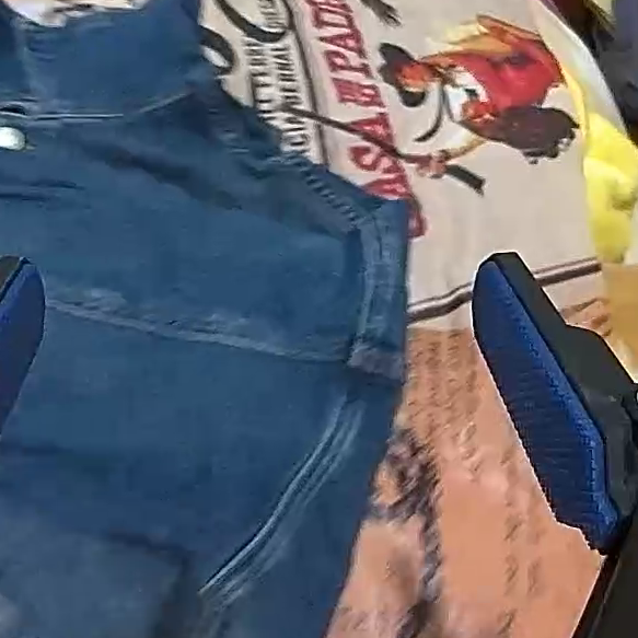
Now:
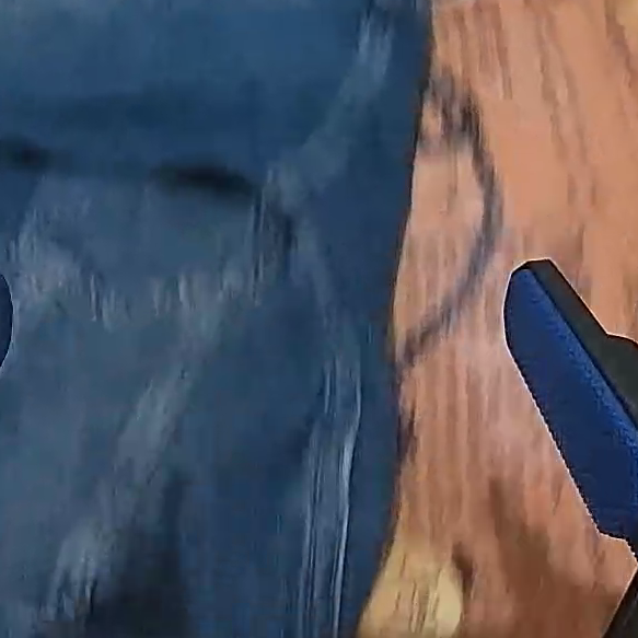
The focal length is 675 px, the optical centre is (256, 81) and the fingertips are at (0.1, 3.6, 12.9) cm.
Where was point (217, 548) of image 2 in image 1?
out of view
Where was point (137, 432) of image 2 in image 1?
out of view
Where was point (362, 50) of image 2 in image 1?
[327, 424]
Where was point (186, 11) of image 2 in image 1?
[145, 330]
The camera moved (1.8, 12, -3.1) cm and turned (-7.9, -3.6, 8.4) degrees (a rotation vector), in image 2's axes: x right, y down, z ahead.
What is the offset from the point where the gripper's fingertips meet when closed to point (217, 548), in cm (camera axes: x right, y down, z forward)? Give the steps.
Match in image 1: out of view, so can't triangulate
Estimated depth ≈ 16.6 cm
Right of the camera ≈ -1.2 cm
Down from the camera ≈ 13.9 cm
From the fingertips = (right, down, depth) − fingertips = (-1.2, 13.9, 16.6) − (0.1, 3.6, 12.9) = (-1.3, 10.3, 3.7) cm
Between the fingers? no
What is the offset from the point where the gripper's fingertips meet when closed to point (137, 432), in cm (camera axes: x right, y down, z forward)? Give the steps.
Match in image 1: out of view, so can't triangulate
Estimated depth ≈ 20.1 cm
Right of the camera ≈ -4.0 cm
Down from the camera ≈ 11.7 cm
From the fingertips = (right, down, depth) − fingertips = (-4.0, 11.7, 20.1) − (0.1, 3.6, 12.9) = (-4.1, 8.1, 7.2) cm
Between the fingers? no
